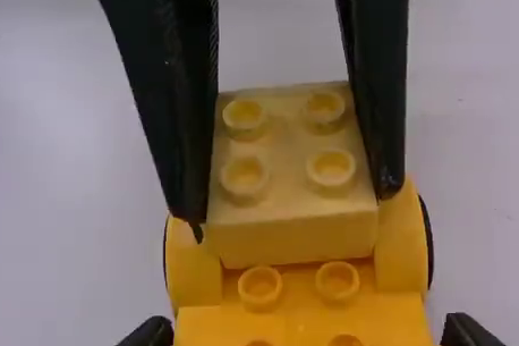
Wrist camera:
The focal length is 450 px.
how far forward must the claw go to be level with the block at 289,151
Answer in cm. Just the number. -> 1.6
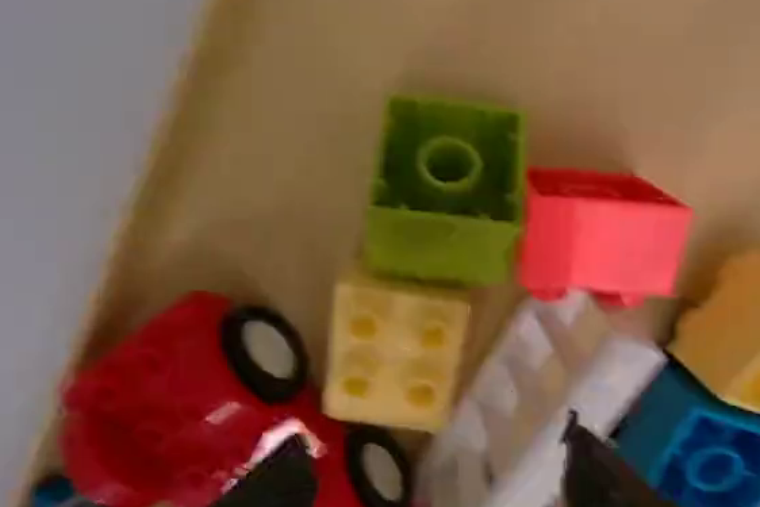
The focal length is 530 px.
how far forward must the claw go to be level with the glossy red vehicle at 290,425
Answer in cm. Just the number. -> 3.3
